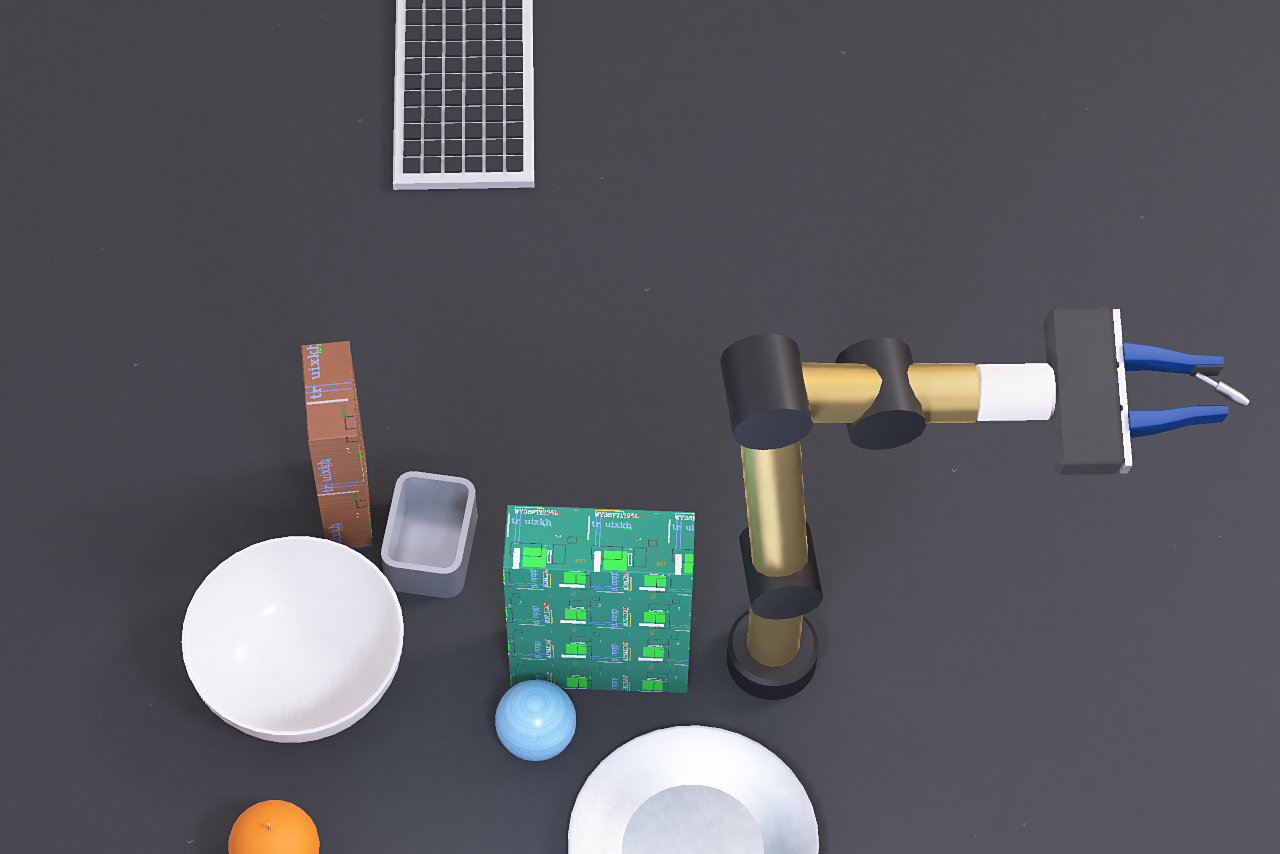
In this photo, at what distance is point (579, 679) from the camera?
2.535m

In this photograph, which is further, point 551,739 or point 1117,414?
point 551,739

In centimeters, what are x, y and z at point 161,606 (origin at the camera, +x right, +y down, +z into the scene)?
(-40.7, 15.3, 258.8)

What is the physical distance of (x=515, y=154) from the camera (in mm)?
2810

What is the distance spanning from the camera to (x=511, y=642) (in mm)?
2480

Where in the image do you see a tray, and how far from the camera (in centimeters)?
(429, 534), 262.2 centimeters

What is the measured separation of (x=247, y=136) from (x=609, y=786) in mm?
746

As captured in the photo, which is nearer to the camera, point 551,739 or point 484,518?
point 551,739

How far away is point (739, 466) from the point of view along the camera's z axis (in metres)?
2.661

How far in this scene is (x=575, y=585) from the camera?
2388 mm

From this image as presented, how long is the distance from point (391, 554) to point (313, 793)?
8.65 inches

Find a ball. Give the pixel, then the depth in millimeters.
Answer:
(535, 720), 2467 millimeters

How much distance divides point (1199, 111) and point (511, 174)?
25.60 inches

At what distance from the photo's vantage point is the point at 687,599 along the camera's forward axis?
2.401 metres

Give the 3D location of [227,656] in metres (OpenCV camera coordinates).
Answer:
(-0.346, 0.192, 2.548)

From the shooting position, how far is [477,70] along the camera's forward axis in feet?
9.367

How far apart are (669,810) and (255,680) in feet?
1.199

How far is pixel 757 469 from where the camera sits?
2.237 m

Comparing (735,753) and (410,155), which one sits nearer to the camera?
(735,753)
